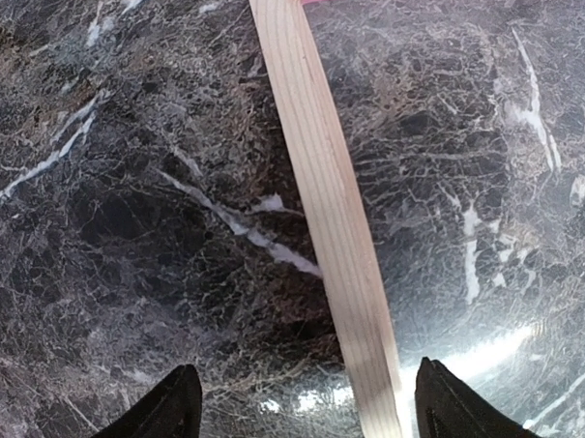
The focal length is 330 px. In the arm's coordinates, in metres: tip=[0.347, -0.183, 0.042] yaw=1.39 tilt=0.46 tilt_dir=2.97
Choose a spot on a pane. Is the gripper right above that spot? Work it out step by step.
Pane: at (476, 94)
Spot straight below the gripper: (309, 348)
Offset right in the picture ≈ 0.072 m
Offset up in the picture ≈ 0.102 m
Picture right, in the arm's axes = (cos(yaw), sin(yaw)) = (cos(1.39), sin(1.39)) = (0.180, 0.984)
Picture up, in the arm's axes = (-sin(yaw), cos(yaw)) = (-0.984, 0.180)
Move = offset right * picture right + offset up * picture up = 0.072 * (0.180, 0.984) + 0.102 * (-0.984, 0.180) = (-0.087, 0.089) m
Target = tip + move = (0.347, -0.183) + (-0.087, 0.089) = (0.260, -0.094) m
Length of the move = sqrt((-0.087)^2 + 0.089^2) = 0.124 m
Lined up (within 0.02 m)? 0.124 >= 0.02, so no
